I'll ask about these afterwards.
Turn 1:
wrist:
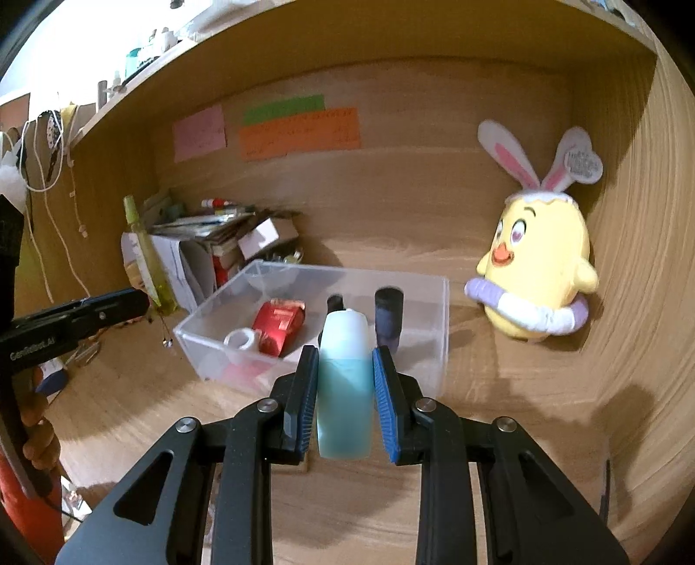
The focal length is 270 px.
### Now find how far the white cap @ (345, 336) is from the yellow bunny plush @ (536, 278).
Approx. 22.2 centimetres

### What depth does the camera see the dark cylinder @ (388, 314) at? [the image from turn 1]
Approx. 23.3 centimetres

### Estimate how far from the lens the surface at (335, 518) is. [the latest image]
Approx. 14.6 centimetres

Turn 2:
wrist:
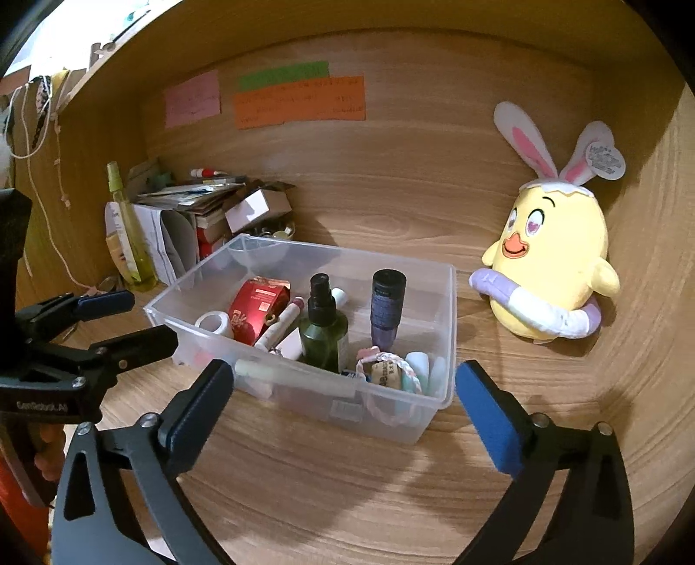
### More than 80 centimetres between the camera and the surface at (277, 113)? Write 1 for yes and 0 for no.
0

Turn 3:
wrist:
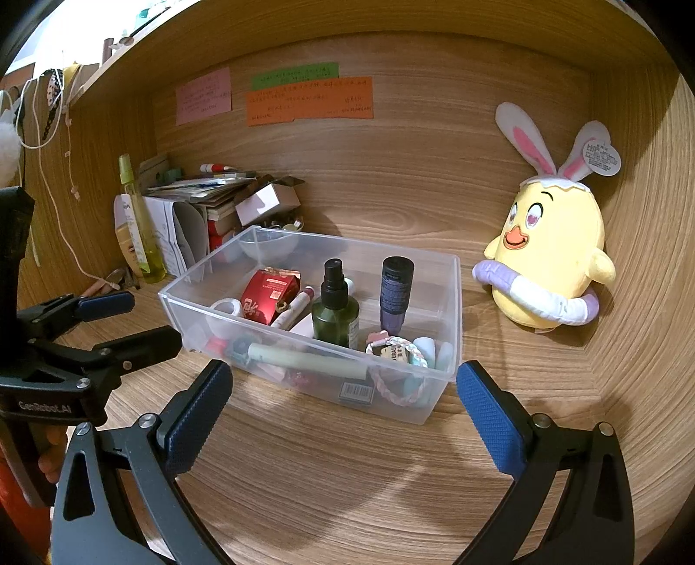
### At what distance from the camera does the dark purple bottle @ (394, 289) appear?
Approx. 21.3 centimetres

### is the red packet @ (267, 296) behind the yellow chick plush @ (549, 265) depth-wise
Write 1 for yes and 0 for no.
1

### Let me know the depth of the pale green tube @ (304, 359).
Approx. 18.3 centimetres

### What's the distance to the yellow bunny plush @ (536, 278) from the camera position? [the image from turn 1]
Approx. 21.9 centimetres

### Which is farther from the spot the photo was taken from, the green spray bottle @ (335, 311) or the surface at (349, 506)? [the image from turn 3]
The green spray bottle @ (335, 311)

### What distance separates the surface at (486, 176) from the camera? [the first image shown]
Approx. 31.5 centimetres

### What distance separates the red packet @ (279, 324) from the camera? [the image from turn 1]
Approx. 32.2 centimetres

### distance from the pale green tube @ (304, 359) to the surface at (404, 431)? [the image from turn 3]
Approx. 9.8 centimetres

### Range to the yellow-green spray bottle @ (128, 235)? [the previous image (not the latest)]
Approx. 30.9 centimetres

